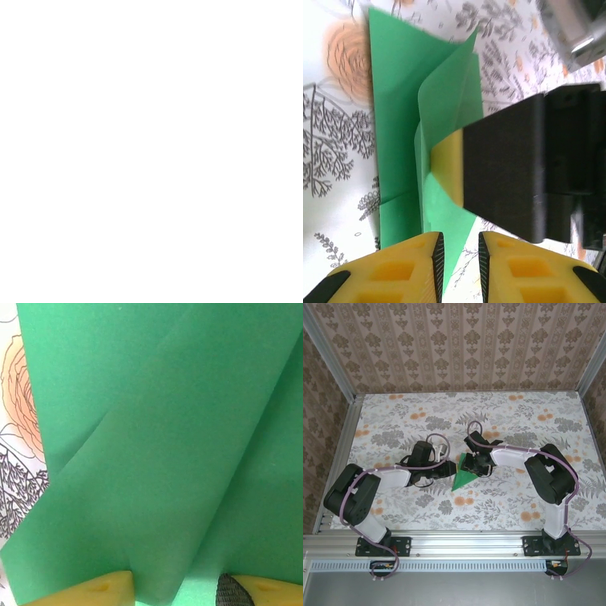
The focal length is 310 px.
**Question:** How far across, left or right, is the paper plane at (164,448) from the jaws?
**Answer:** 0.2 in to the left

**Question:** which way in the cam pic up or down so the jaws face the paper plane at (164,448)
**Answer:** Up

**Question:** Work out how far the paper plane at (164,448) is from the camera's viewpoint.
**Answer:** ~3.0 in

